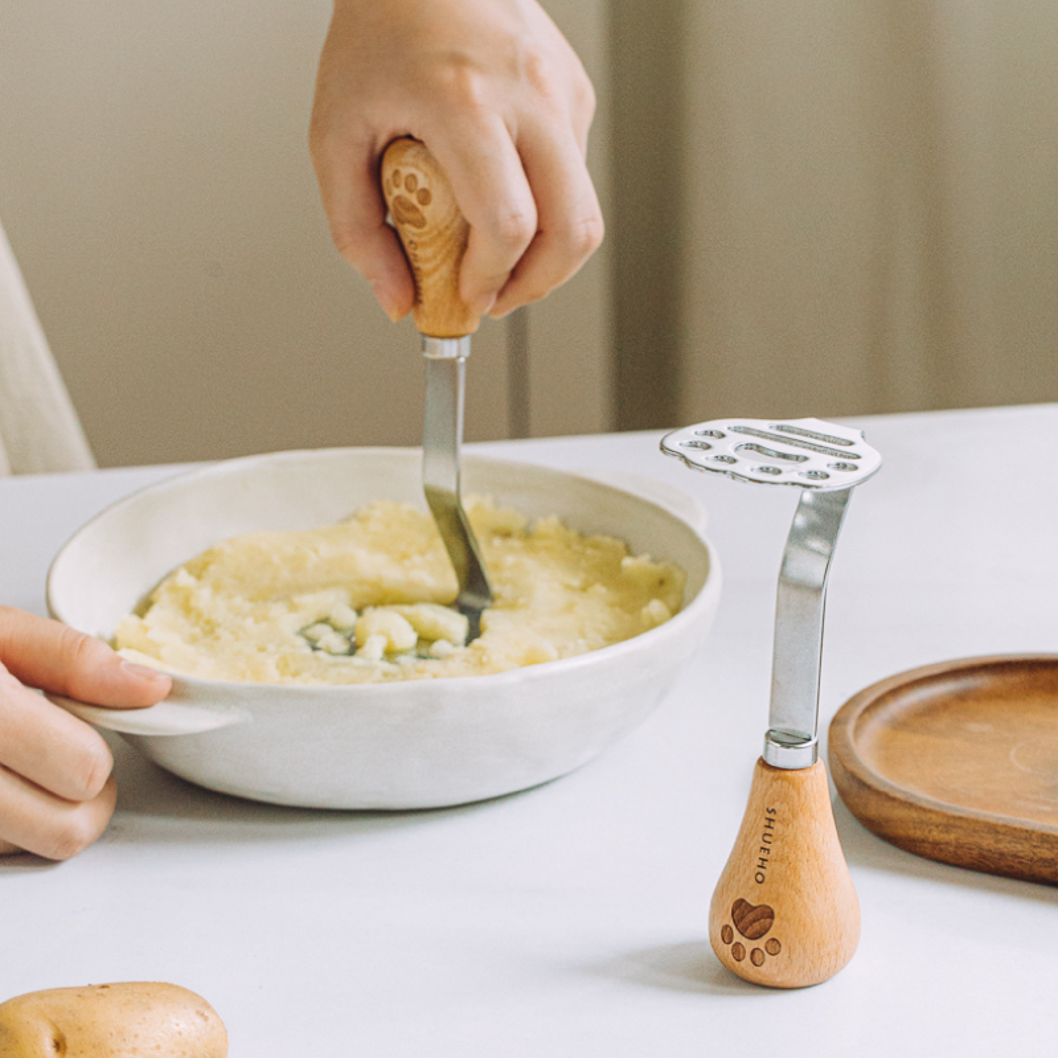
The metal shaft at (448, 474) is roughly 1.2 centimetres across.
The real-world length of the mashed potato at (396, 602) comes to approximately 19.4 centimetres.
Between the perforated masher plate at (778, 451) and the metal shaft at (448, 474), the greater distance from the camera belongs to the metal shaft.
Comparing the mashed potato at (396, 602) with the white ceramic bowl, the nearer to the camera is the white ceramic bowl.
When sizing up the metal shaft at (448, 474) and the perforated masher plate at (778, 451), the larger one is the metal shaft.
